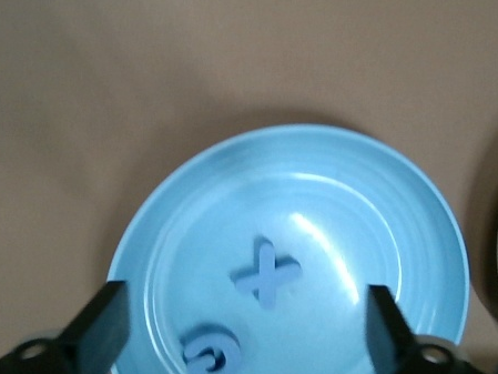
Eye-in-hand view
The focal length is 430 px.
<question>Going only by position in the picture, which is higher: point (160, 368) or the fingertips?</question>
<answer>The fingertips</answer>
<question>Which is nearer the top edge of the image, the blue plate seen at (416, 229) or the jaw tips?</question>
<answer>The blue plate seen at (416, 229)</answer>
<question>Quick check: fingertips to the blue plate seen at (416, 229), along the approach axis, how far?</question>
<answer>Approx. 3.2 inches</answer>
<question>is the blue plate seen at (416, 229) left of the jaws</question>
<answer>No</answer>
